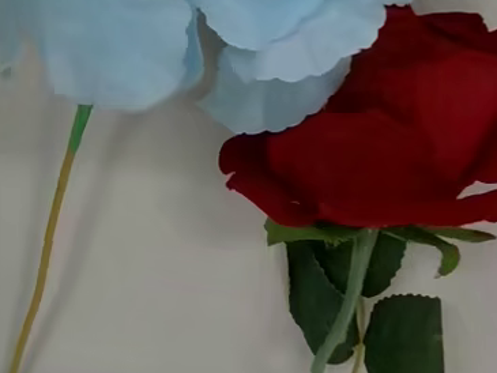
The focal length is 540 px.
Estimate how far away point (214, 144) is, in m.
0.187
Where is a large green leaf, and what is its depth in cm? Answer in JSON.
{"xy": [401, 342], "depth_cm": 18.1}
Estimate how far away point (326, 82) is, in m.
0.125
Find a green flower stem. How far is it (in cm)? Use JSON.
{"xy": [364, 245], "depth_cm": 17.1}
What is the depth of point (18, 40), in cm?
10.0
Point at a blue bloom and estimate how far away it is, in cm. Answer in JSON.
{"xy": [109, 18], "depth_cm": 9.3}
